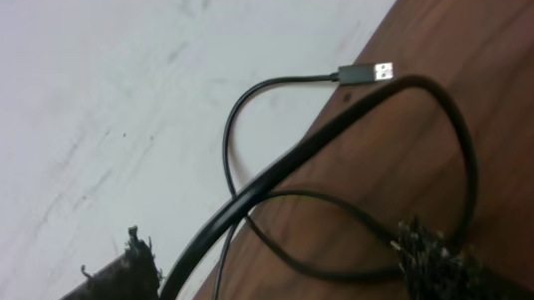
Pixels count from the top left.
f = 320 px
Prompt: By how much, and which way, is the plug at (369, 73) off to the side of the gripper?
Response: Right 8.5 centimetres

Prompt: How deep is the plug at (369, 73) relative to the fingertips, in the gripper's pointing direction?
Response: 20.6 centimetres

